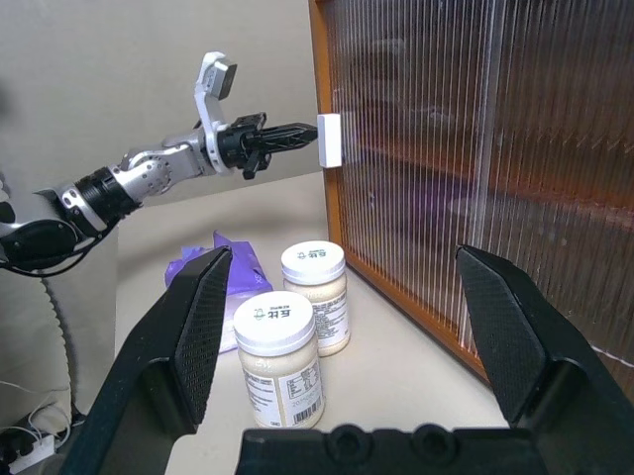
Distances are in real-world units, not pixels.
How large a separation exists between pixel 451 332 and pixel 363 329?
3.53 inches

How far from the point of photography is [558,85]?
206mm

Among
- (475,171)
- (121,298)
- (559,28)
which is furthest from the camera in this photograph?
(121,298)

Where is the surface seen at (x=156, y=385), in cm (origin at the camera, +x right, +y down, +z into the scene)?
(-2.7, 2.6, 6.8)

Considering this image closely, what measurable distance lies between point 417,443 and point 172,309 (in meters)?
0.051

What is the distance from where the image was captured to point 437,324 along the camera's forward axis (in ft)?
1.182

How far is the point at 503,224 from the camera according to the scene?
264mm

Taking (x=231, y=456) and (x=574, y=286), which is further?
(x=231, y=456)

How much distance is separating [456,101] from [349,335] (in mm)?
229

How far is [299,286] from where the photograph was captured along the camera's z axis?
345 mm

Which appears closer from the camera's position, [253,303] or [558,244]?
[558,244]

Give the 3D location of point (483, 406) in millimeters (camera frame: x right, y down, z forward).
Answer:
(134, 132, 301)

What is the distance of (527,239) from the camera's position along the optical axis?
25.1 cm

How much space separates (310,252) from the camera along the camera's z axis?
1.183 feet

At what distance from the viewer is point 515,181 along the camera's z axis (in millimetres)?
247

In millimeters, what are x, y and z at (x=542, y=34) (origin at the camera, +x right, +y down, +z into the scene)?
(123, -108, 206)

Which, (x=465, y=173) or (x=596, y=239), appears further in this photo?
(x=465, y=173)

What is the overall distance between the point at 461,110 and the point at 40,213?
0.398 meters

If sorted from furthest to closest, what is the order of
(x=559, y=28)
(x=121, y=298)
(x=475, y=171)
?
(x=121, y=298)
(x=475, y=171)
(x=559, y=28)

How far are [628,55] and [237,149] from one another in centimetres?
34.9

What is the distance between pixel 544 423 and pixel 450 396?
10.58 inches

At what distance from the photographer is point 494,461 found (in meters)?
0.058

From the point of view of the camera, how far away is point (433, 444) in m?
0.062
